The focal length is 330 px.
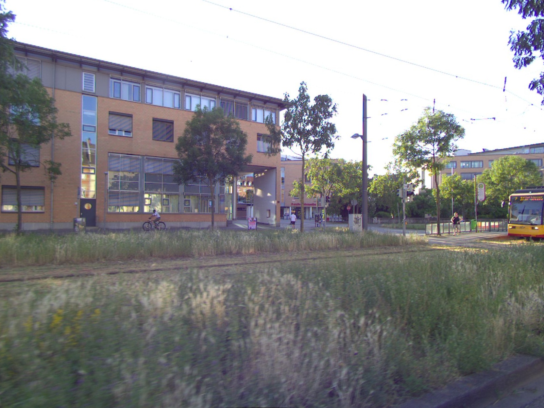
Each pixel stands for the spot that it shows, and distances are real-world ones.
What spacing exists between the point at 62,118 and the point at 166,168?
928 centimetres

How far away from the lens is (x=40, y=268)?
8.74 m

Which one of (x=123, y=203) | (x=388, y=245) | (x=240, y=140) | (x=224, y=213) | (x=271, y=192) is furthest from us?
(x=271, y=192)

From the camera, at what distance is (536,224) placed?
20.8m

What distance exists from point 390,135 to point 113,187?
2352cm

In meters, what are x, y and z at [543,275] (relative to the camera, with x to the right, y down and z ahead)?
(4.26, 1.07, 5.37)

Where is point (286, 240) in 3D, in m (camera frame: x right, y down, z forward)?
(0.61, 1.50, 14.38)

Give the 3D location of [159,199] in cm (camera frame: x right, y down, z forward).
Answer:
(-1080, -41, 3176)

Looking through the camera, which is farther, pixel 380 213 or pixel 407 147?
pixel 380 213

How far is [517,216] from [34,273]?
83.7 feet

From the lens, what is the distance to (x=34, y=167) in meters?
26.2

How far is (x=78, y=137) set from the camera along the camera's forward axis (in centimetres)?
2790

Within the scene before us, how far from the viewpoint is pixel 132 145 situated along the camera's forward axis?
98.9 ft

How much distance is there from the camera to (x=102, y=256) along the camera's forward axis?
1023 cm

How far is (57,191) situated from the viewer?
27000 mm

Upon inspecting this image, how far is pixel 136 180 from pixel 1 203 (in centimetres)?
1002

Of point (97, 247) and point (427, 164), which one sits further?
point (427, 164)

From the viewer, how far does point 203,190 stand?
33.9m

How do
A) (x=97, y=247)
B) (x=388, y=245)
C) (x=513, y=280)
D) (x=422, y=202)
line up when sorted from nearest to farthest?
(x=513, y=280) < (x=97, y=247) < (x=388, y=245) < (x=422, y=202)

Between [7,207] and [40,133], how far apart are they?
7.09 m

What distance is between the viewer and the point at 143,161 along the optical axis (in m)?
30.7

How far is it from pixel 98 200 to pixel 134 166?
427 centimetres

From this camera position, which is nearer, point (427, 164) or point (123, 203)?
point (427, 164)
